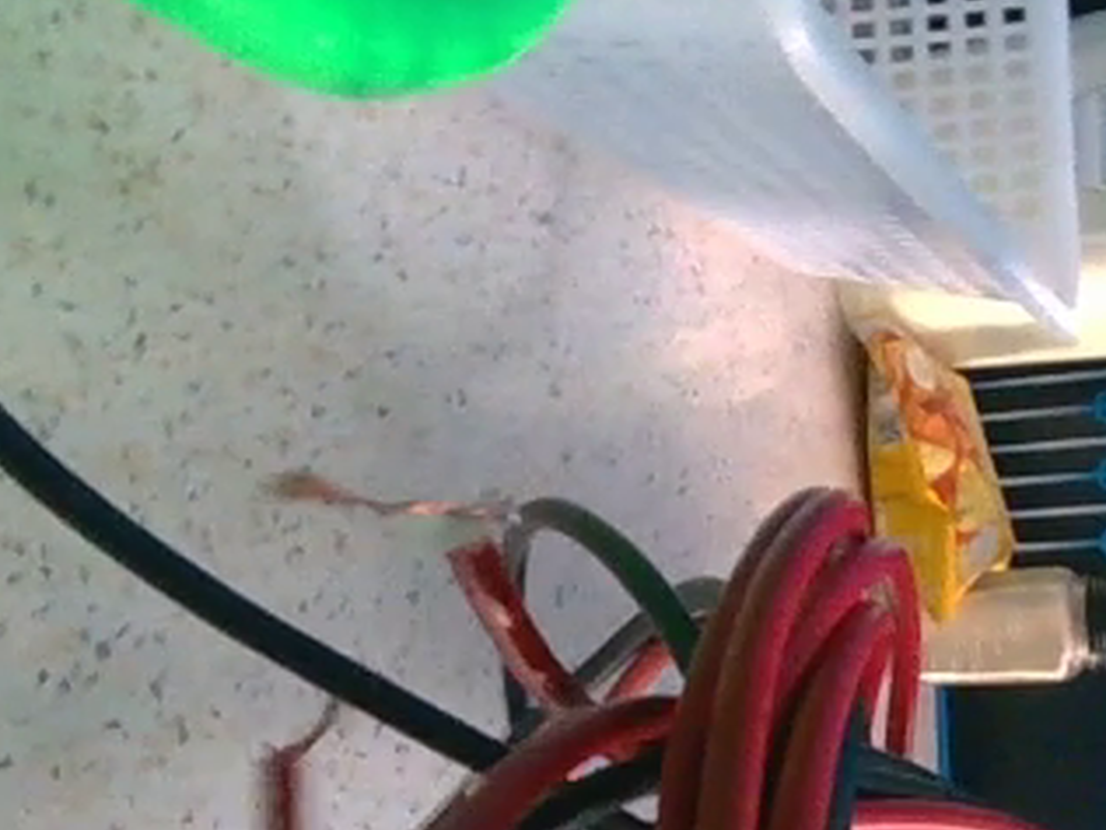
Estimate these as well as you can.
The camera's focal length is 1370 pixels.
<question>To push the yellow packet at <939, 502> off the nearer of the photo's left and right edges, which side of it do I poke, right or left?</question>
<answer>Left.</answer>
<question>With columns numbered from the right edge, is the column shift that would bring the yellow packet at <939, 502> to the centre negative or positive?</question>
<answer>Positive.</answer>
